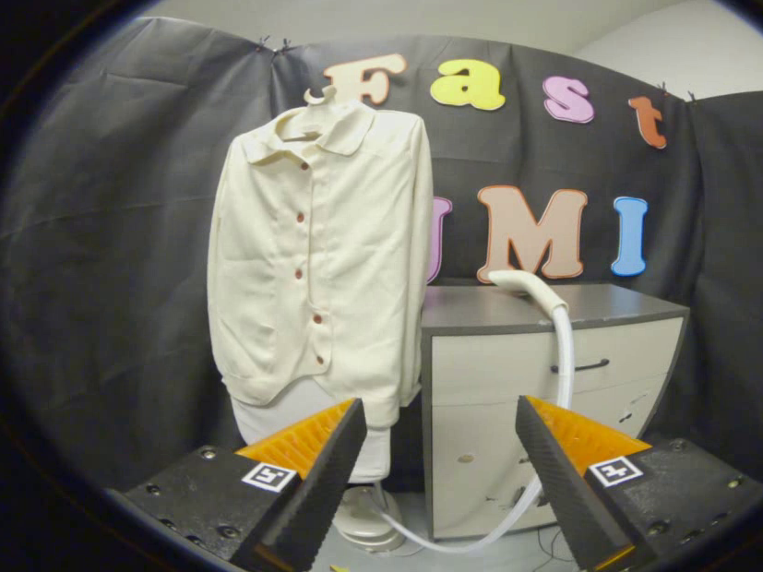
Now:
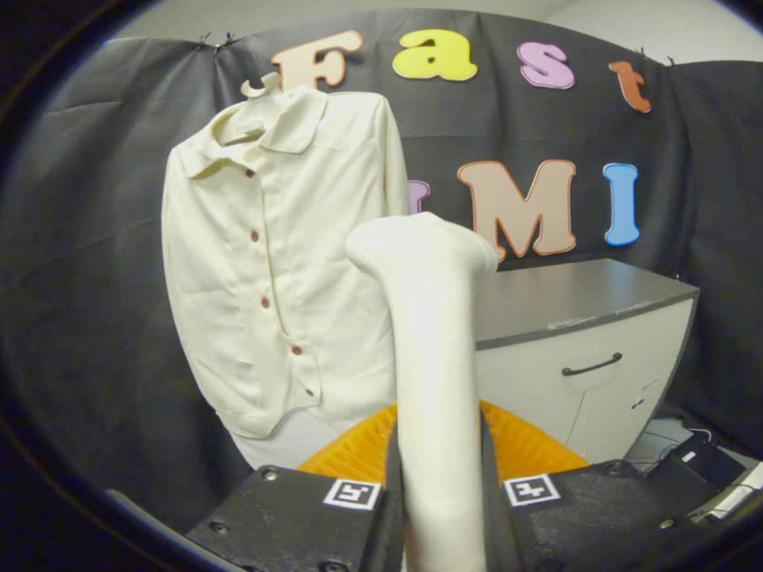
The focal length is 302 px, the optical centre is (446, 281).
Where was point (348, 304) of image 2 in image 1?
[370, 283]
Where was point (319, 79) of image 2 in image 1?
[365, 96]
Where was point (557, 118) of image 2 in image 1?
[574, 150]
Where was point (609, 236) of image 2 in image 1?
[615, 266]
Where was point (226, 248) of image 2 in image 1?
[273, 225]
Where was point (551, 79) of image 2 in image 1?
[571, 113]
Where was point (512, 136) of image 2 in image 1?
[531, 164]
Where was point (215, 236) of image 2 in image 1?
[265, 214]
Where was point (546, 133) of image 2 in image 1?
[563, 164]
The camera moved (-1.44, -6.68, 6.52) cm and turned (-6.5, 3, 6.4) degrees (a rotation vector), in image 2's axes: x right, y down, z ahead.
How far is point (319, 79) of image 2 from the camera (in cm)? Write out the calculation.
Match in image 1: (365, 96)
Lens distortion: too large to triangulate
Estimated depth ≈ 57.3 cm
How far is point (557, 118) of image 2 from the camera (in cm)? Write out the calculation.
Match in image 1: (574, 150)
Lens distortion: too large to triangulate
Estimated depth ≈ 72.1 cm
